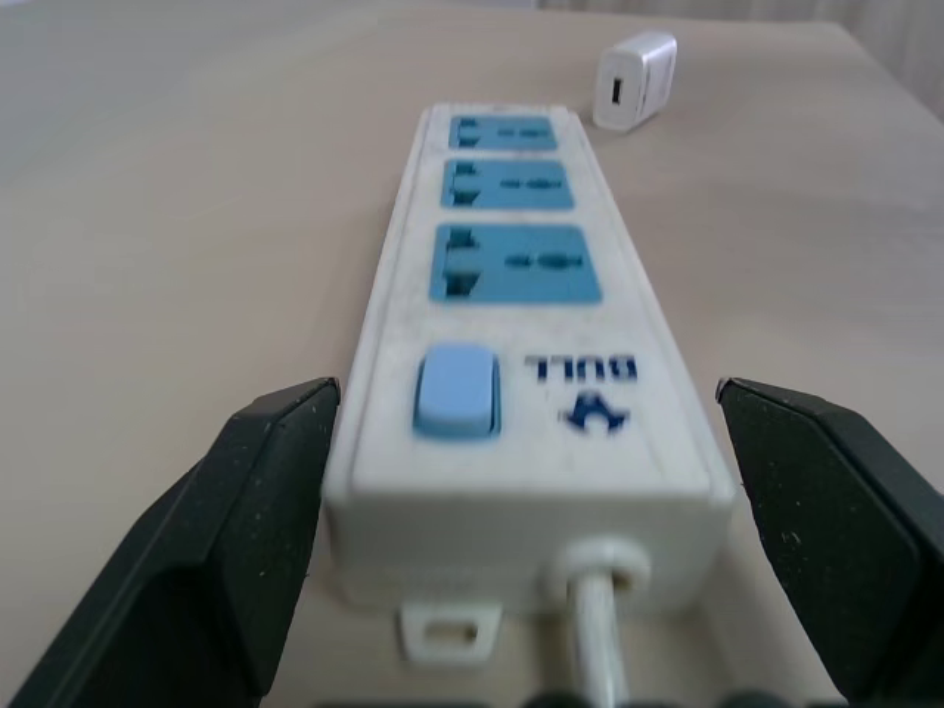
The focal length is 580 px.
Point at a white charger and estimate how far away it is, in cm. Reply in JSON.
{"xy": [637, 83], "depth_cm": 27.0}
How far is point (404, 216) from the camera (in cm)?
15.1
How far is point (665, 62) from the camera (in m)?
0.283
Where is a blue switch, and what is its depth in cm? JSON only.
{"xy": [453, 393], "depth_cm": 9.3}
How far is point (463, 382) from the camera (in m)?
0.095
